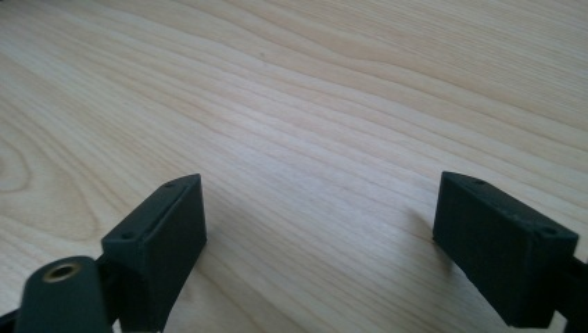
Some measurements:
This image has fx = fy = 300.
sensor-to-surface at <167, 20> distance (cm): 16.1
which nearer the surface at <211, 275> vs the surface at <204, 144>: surface at <211, 275>
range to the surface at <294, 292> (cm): 9.1
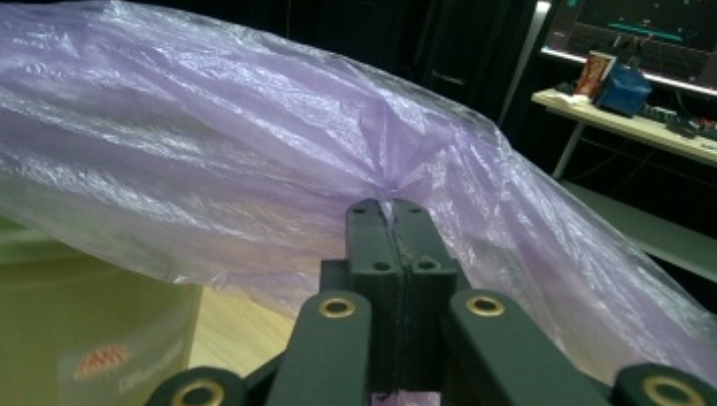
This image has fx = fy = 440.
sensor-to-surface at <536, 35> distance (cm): 186.0
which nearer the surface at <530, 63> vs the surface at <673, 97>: surface at <673, 97>
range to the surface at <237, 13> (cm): 148.3
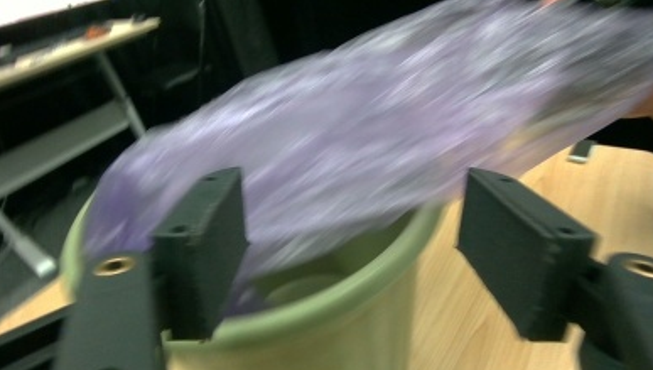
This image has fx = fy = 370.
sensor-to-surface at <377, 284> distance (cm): 14.6
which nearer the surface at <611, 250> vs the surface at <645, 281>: surface at <645, 281>
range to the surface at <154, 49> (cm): 201.9
